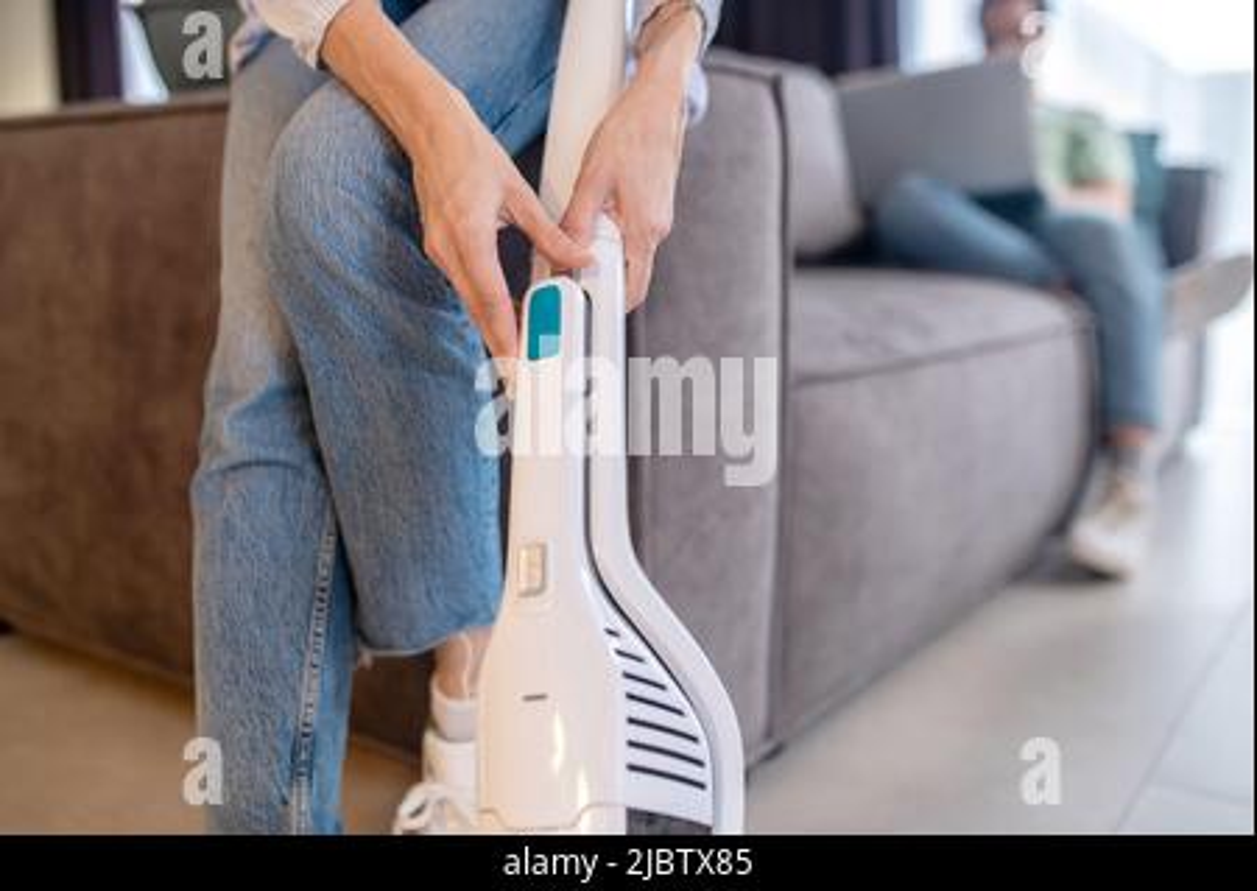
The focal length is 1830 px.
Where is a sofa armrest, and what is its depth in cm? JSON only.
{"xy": [710, 328], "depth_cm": 174.2}
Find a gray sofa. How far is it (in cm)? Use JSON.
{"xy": [858, 417], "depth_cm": 214.8}
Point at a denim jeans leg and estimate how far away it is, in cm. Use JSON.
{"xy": [266, 518], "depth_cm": 156.8}
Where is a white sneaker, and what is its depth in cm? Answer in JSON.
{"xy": [1115, 529], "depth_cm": 289.2}
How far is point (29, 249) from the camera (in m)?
1.794
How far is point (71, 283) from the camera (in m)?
1.790
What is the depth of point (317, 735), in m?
1.610
